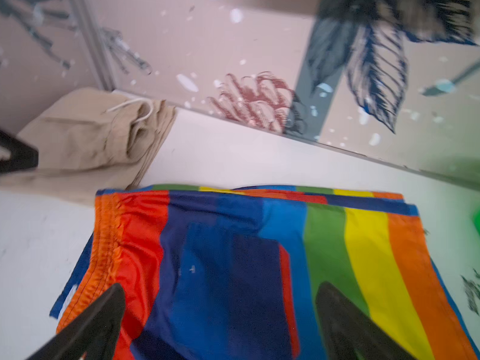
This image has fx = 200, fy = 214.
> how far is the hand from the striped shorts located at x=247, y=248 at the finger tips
19.5 centimetres.
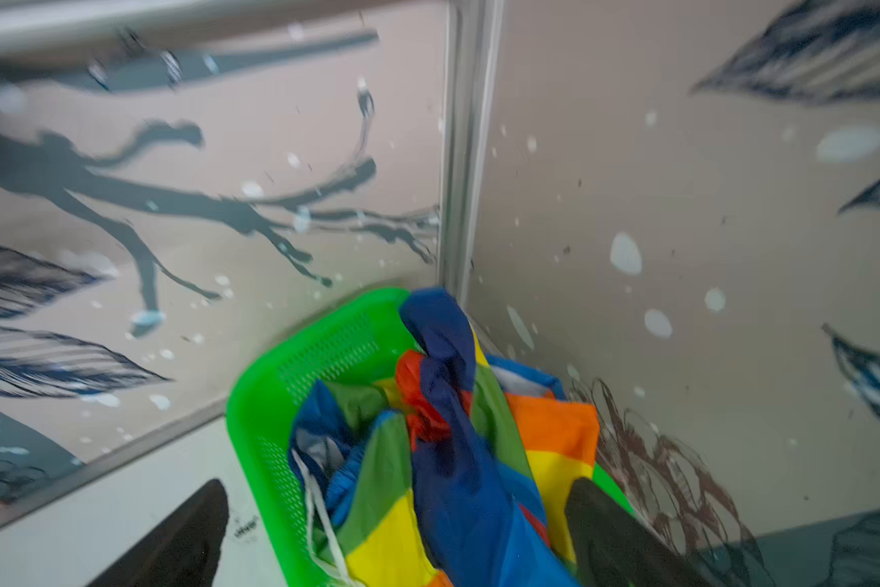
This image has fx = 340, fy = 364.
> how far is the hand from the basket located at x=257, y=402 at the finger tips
33.1 centimetres.
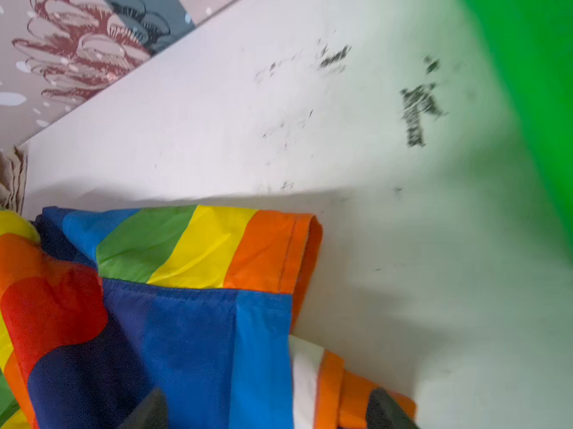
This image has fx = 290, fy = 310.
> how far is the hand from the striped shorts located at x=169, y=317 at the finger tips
12.2 centimetres.
